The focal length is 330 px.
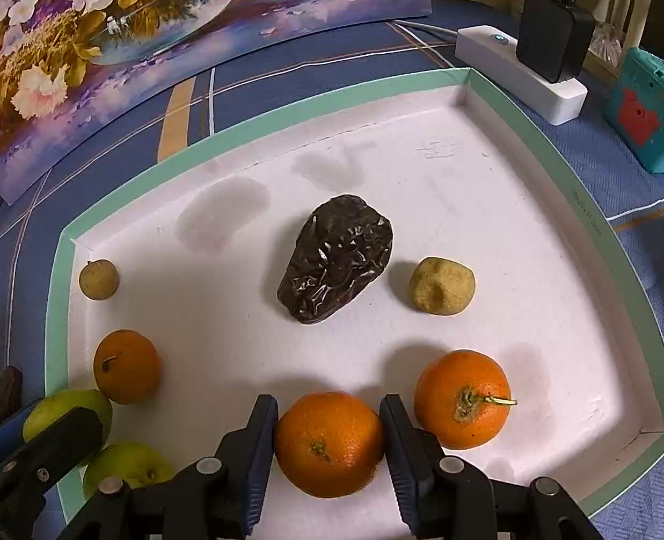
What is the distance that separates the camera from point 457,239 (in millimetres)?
150

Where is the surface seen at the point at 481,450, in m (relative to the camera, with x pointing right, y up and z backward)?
(0.062, -0.071, -0.109)

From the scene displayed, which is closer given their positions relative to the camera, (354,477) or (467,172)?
(354,477)

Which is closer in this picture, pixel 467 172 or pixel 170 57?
pixel 467 172

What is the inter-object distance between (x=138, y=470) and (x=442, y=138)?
22.9 cm

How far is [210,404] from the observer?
0.133 metres

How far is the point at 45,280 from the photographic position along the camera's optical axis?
0.194 metres

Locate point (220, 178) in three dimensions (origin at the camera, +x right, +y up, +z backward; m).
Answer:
(-0.068, 0.059, -0.192)

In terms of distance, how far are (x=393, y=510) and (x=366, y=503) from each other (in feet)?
0.037

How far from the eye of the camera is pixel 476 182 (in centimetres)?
16.4

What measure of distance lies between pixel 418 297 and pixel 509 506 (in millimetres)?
85

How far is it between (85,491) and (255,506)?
0.327 ft

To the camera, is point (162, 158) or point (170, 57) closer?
point (162, 158)

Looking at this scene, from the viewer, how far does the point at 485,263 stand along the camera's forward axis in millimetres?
143

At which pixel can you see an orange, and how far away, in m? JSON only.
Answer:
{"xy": [329, 442], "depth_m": 0.090}

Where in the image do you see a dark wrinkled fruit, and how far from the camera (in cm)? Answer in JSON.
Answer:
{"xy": [337, 265], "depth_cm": 12.7}

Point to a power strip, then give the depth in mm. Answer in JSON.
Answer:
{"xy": [519, 78], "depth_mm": 193}

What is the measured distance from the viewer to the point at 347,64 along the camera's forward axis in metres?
0.243

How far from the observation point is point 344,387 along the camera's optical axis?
12.9 centimetres

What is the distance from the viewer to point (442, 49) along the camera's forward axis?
0.248m
